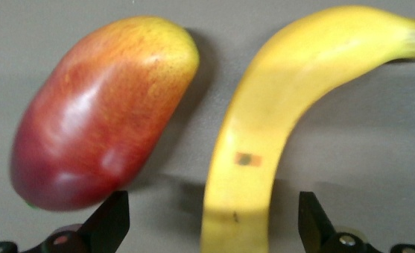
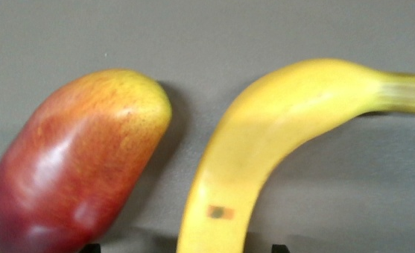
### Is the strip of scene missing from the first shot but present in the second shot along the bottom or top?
top

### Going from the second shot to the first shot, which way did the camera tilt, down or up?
down

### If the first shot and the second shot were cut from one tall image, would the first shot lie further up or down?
down

